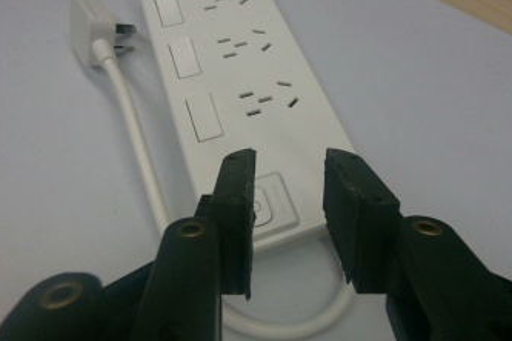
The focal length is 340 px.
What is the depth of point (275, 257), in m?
0.17
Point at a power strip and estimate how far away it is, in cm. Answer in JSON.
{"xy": [248, 102], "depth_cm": 18.7}
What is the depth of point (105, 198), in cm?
18.7
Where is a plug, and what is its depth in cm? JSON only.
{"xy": [94, 26], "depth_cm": 20.0}
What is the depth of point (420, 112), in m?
0.22
